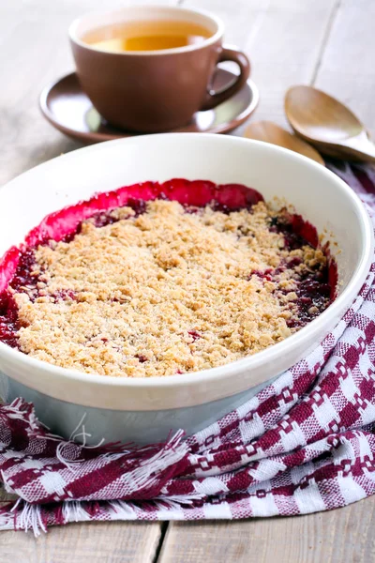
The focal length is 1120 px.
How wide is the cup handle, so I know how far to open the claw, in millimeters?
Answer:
The cup handle: about 24 mm.
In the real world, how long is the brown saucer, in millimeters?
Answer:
Looks like 150 mm.
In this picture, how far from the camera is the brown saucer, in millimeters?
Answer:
Close to 772 mm.
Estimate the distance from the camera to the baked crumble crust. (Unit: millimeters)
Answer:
About 621 mm.
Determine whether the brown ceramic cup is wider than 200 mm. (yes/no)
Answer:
No
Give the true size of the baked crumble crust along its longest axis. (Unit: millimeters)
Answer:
I'd put the baked crumble crust at 173 mm.
